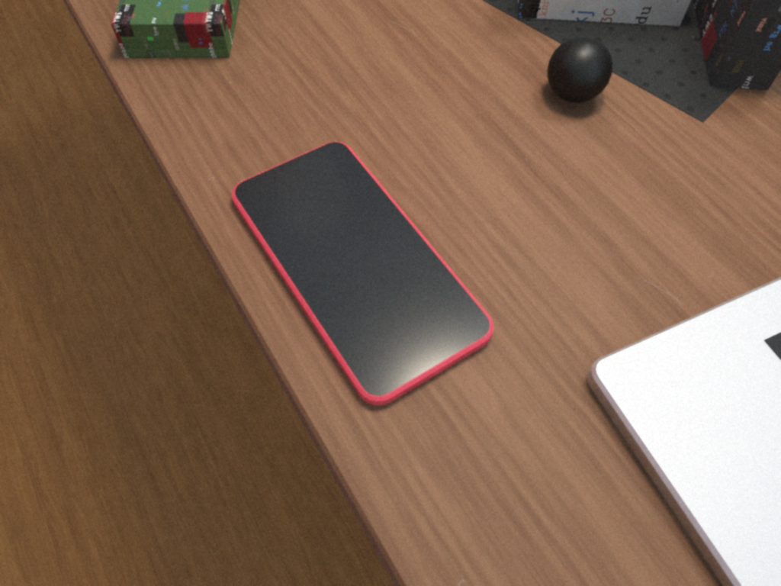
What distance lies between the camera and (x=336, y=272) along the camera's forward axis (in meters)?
0.34

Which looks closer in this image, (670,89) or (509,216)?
(509,216)

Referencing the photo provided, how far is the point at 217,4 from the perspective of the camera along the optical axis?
42.7cm

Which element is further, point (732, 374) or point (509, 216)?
point (509, 216)

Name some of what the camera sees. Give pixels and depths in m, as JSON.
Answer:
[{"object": "ball", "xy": [580, 69], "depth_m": 0.388}]

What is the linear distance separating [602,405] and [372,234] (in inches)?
5.81

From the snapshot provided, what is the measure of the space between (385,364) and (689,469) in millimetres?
143

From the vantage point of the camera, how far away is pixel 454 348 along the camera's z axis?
31.5 centimetres

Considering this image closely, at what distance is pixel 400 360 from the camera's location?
1.021ft

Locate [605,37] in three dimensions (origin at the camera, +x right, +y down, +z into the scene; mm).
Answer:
(153, -181, 454)

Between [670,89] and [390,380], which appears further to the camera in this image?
[670,89]

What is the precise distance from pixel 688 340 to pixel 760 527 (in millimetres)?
88

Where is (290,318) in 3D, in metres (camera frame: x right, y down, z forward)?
(-0.052, 0.013, 0.333)

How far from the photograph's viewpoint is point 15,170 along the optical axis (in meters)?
1.42

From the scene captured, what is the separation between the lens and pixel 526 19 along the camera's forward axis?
46.4 cm

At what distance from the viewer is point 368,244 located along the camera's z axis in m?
0.35

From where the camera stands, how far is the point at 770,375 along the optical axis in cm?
30.4

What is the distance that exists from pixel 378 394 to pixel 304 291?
0.07 meters
